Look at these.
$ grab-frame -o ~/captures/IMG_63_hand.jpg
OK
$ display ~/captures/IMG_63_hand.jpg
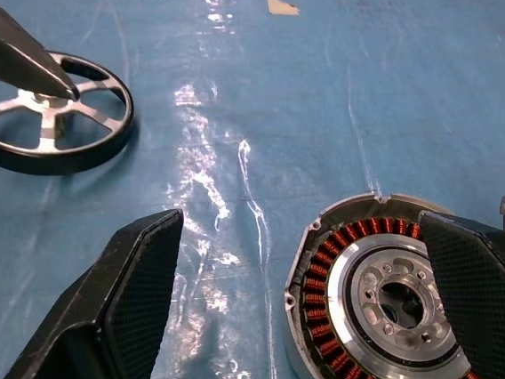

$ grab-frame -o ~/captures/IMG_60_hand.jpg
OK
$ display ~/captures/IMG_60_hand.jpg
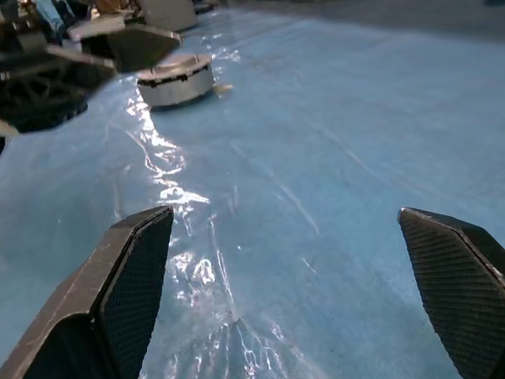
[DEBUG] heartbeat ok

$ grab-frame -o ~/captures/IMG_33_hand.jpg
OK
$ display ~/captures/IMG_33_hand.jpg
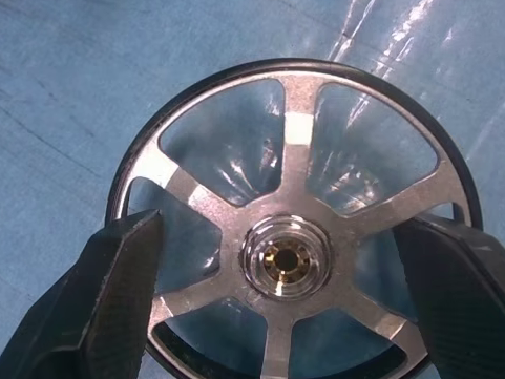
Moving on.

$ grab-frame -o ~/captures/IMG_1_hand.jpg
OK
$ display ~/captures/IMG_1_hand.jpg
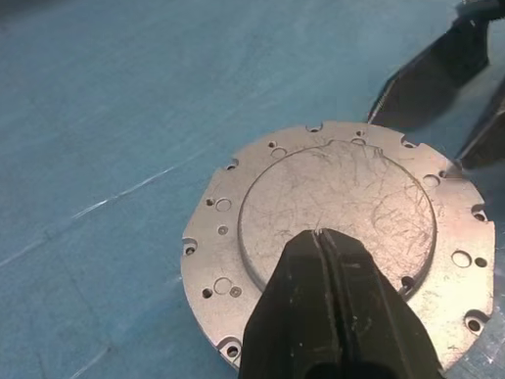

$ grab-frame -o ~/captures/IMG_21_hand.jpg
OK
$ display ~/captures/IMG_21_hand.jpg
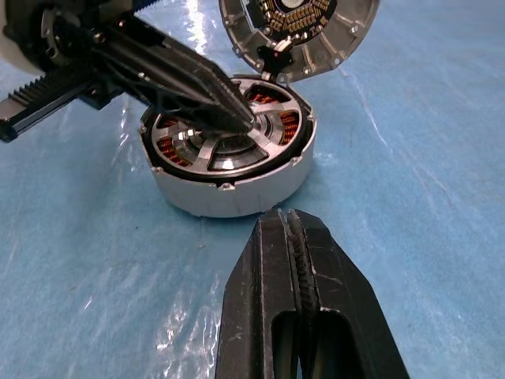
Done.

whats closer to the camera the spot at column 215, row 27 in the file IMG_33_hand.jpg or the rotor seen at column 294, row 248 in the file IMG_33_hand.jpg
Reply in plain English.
Between the rotor seen at column 294, row 248 in the file IMG_33_hand.jpg and the spot at column 215, row 27 in the file IMG_33_hand.jpg, the nearer to the camera turns out to be the rotor seen at column 294, row 248 in the file IMG_33_hand.jpg.
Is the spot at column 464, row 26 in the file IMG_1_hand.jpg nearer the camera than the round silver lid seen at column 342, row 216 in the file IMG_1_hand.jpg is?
No.
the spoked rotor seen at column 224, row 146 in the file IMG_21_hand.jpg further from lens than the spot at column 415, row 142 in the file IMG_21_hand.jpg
No.
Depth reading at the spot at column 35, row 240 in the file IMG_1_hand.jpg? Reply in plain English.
The spot at column 35, row 240 in the file IMG_1_hand.jpg lies at roughly 179 mm from the camera.
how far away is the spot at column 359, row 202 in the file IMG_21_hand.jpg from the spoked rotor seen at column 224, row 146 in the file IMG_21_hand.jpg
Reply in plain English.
The straight-line distance between the spoked rotor seen at column 224, row 146 in the file IMG_21_hand.jpg and the spot at column 359, row 202 in the file IMG_21_hand.jpg is 78 mm.
